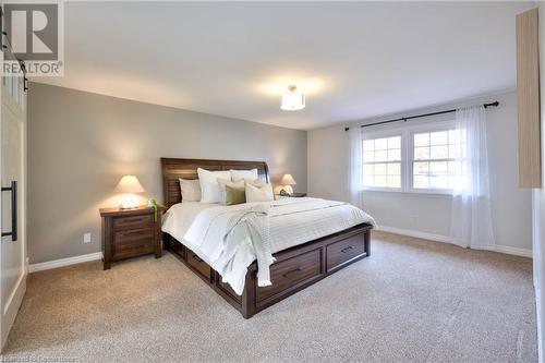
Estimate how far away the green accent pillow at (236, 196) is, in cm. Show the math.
Endpoints: (225, 195), (245, 195)
True size ≈ 28.2 cm
Size in the image = 245 - 225 = 20 px
Focal length ≈ 240 px
Distance = focal length * true size / size in the image = 240 * 28.2 / 20 = 338.4 cm
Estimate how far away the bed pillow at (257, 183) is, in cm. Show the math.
Endpoints: (244, 180), (266, 184)
True size ≈ 36.2 cm
Size in the image = sqrt((266 - 244)^2 + (184 - 180)^2) = 22 px
Distance = focal length * true size / size in the image = 240 * 36.2 / 22 = 394.9 cm
